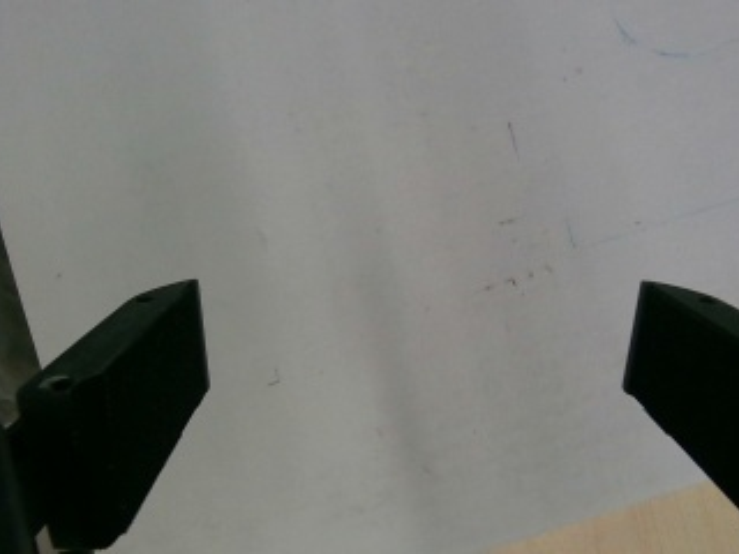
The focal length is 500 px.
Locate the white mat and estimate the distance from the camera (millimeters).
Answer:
(400,174), 232 millimeters

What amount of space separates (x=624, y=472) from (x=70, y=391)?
0.243 meters

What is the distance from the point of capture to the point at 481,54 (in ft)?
0.767

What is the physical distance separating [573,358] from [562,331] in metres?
0.014

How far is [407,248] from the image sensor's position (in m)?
0.232

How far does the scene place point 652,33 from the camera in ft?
0.775

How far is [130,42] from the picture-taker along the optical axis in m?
0.230

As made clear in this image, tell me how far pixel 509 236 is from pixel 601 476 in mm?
119

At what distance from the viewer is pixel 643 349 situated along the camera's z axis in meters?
0.096

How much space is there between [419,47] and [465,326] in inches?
5.18

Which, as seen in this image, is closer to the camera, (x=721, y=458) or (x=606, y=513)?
(x=721, y=458)

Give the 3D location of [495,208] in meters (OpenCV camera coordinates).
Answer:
(0.058, -0.032, 0.233)

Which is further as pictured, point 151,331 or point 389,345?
point 389,345

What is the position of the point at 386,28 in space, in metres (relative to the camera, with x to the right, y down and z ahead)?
(0.008, -0.116, 0.233)

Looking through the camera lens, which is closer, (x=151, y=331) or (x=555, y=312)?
(x=151, y=331)

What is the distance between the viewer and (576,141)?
23.4 cm

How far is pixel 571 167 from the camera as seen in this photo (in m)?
0.234

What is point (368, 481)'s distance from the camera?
0.754ft
